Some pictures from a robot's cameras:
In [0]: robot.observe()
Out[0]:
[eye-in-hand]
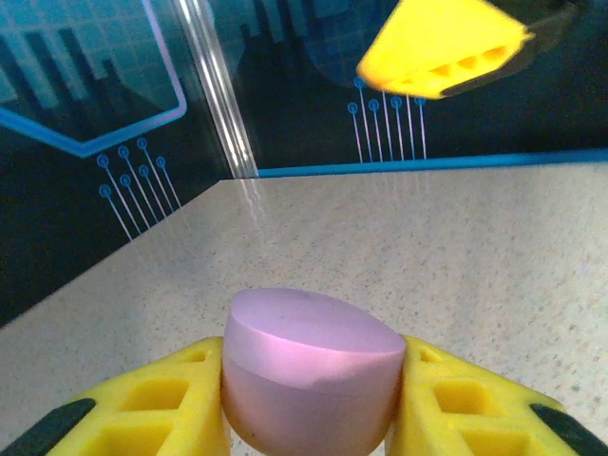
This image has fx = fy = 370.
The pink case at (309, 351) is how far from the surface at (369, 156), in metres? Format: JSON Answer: {"answer_m": 0.605}
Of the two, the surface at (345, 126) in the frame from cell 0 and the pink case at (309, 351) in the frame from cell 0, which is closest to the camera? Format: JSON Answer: {"answer": "pink case at (309, 351) in the frame from cell 0"}
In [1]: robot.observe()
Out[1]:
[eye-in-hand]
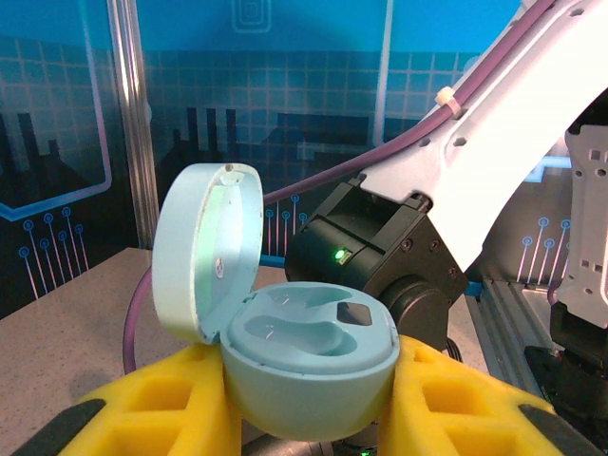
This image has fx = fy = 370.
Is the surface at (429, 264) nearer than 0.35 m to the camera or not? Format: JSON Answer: {"answer": true}
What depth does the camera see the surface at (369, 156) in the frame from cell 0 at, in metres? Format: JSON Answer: {"answer_m": 0.641}
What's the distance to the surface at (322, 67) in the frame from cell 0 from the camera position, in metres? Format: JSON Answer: {"answer_m": 0.599}
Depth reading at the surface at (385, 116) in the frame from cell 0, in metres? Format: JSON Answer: {"answer_m": 0.592}
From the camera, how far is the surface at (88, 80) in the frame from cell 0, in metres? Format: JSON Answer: {"answer_m": 0.509}
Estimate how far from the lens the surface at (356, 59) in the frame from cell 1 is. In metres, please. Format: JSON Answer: {"answer_m": 0.645}
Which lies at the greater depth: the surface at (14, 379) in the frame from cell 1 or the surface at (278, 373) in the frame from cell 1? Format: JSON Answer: {"answer": "surface at (14, 379) in the frame from cell 1"}
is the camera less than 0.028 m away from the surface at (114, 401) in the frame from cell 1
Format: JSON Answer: {"answer": false}
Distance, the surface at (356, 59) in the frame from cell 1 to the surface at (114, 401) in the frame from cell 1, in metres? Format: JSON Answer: {"answer_m": 0.679}
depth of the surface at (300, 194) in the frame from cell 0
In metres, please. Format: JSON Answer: {"answer_m": 0.573}
